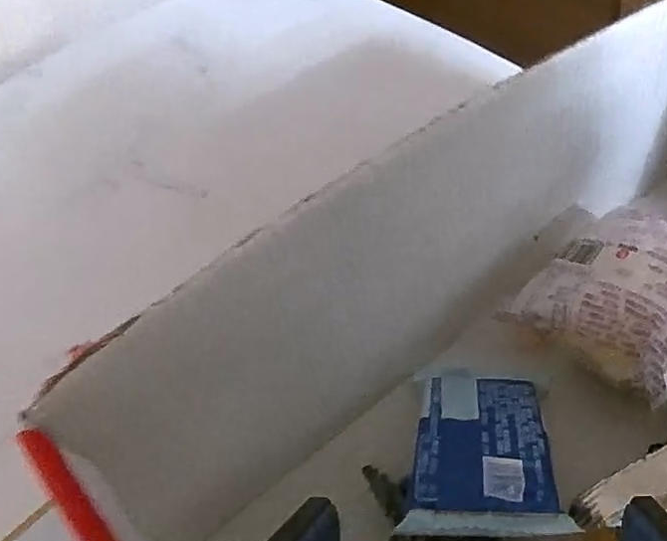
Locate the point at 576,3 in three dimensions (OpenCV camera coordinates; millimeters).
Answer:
(591, -696, 1747)

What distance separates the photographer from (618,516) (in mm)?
193

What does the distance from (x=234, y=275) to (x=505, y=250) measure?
0.120 metres

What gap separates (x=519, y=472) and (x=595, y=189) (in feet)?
0.438

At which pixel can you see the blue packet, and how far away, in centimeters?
[483, 457], 21.3 centimeters

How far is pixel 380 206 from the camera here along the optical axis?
8.28 inches

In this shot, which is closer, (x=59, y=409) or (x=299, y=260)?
(x=59, y=409)

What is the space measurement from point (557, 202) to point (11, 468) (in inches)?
9.73

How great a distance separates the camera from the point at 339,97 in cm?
39.7

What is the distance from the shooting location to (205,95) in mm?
413

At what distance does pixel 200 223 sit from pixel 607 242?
0.190 meters

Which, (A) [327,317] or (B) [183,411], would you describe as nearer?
(B) [183,411]

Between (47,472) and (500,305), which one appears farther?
(500,305)

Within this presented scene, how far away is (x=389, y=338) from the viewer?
25.4cm

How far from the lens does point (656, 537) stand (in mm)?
109

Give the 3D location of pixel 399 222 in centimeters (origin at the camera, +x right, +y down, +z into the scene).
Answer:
(1.9, -1.4, 22.1)

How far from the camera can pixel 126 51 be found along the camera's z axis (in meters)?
0.455

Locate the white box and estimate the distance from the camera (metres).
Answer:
(448, 229), 0.239 metres

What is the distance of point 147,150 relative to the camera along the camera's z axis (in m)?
0.391
